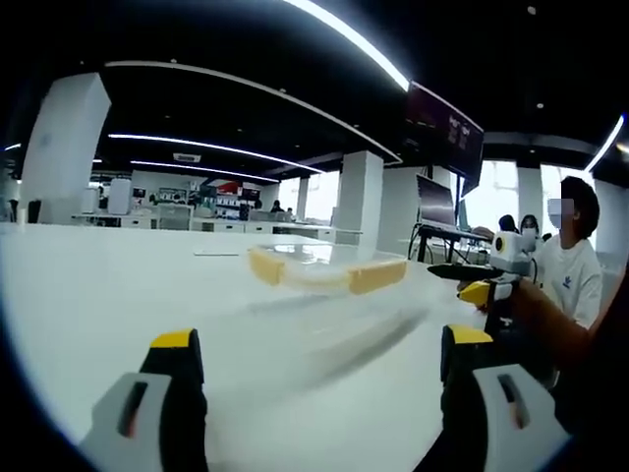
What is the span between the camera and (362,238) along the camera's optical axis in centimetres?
432.4

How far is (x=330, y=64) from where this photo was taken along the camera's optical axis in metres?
1.90

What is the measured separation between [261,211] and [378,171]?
277.0 cm

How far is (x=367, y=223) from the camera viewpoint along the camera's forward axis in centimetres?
438.4

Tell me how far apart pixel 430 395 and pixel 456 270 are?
0.27 metres

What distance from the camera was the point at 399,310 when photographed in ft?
0.90

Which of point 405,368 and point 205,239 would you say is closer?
point 405,368

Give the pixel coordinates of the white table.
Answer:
(98,295)

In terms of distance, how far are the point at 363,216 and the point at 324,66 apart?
3017mm

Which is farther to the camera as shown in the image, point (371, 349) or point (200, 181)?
point (200, 181)

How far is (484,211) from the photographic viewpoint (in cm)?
327.9

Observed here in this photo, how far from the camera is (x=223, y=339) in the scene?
16.0cm

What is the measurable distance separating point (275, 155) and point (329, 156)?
4.873ft

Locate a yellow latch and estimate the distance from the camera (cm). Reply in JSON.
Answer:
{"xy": [376, 275], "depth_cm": 20.1}

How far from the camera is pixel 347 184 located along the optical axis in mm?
4595

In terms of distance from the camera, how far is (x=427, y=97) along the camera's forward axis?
28.05 inches

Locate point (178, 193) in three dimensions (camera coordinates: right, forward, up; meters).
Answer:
(-4.231, 5.073, 1.254)

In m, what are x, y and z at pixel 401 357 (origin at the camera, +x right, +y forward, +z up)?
(0.077, 0.160, -0.115)

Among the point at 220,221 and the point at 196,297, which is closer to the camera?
the point at 196,297
